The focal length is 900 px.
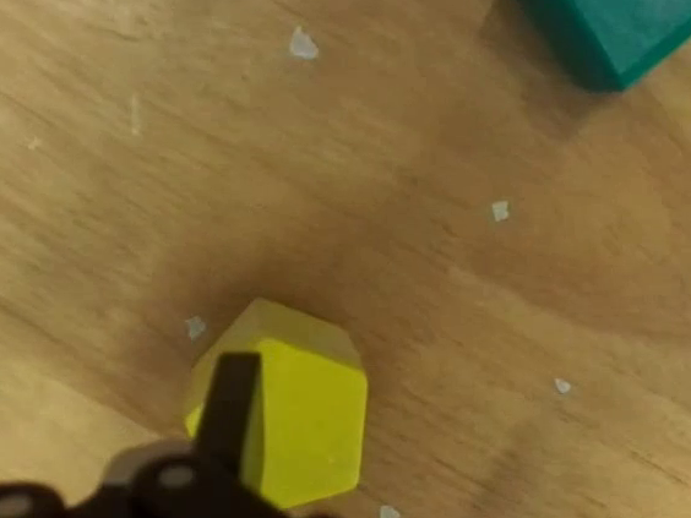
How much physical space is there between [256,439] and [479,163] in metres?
0.11

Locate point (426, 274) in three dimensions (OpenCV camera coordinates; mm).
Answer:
(20, 4, 226)

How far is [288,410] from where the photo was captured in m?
0.18

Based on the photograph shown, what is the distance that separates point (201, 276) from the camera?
0.22m

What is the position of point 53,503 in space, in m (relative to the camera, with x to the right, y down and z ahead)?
(-0.035, 0.029, 0.106)

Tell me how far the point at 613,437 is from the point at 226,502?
0.519 feet

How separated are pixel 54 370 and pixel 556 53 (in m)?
0.14

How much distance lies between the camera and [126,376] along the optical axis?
0.22m

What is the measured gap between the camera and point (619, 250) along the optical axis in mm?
230

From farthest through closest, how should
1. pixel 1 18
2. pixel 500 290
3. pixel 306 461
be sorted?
pixel 500 290 > pixel 1 18 > pixel 306 461

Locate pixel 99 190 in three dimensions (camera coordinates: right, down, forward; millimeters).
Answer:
(-58, -16, 215)

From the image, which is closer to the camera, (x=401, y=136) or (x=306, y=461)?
(x=306, y=461)

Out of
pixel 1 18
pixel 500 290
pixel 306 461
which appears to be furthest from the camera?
pixel 500 290

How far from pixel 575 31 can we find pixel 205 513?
0.14 m

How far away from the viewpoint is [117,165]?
21.5 centimetres

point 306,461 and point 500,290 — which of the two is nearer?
point 306,461

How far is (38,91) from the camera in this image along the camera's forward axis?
21.0 cm

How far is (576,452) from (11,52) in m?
0.17

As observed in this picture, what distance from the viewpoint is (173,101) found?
0.21 metres

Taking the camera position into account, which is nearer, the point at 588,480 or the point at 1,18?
the point at 1,18

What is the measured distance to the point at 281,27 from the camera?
214 mm

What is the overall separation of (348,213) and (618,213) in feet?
0.23

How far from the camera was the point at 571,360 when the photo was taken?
233 millimetres
